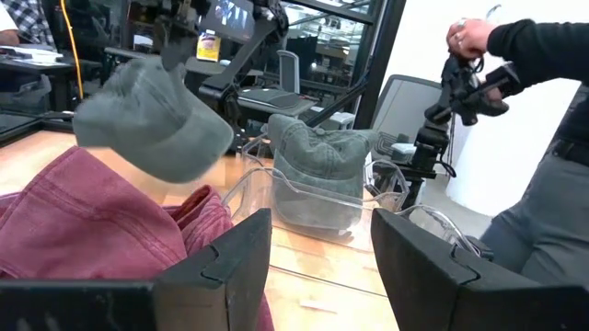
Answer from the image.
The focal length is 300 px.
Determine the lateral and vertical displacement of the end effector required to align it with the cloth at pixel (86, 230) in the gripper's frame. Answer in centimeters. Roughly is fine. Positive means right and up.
(-16, -6)
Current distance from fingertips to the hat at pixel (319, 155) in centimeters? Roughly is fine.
35
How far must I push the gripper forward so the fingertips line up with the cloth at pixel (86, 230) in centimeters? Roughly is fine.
8
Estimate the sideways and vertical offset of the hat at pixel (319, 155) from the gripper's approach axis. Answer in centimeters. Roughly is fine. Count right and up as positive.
(2, -8)
